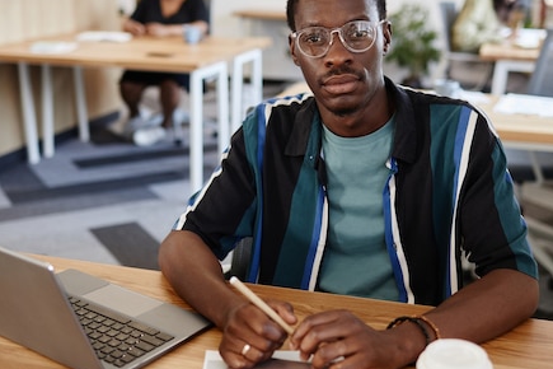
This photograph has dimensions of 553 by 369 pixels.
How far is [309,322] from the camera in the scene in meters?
1.04

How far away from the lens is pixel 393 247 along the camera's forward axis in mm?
1436

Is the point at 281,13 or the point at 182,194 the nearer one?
the point at 182,194

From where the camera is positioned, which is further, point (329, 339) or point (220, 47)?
point (220, 47)

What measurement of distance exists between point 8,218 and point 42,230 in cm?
27

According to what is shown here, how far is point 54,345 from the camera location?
106 centimetres

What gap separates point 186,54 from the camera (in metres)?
4.18

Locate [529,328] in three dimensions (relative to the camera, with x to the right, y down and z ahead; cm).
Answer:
(39, 22, 118)

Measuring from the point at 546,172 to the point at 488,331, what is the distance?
2.01 metres

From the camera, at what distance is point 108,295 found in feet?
4.23

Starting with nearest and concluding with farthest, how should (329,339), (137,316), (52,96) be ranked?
1. (329,339)
2. (137,316)
3. (52,96)

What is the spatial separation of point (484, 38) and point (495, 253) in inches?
157

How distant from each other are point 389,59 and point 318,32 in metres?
5.62

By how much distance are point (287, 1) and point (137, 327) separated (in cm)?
67

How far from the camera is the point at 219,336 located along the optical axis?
1.17 metres

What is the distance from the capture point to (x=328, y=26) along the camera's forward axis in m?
1.36

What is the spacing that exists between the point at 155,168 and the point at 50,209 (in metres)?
0.88

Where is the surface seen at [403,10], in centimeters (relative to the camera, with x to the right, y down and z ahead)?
(114, -156, 683)

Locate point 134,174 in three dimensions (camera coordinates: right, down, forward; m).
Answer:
(-0.84, -0.06, 4.56)

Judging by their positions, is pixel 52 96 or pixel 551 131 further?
pixel 52 96

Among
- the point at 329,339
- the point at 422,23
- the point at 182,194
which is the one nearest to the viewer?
the point at 329,339

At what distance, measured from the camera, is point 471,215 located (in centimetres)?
137

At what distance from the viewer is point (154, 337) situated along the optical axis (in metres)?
1.15
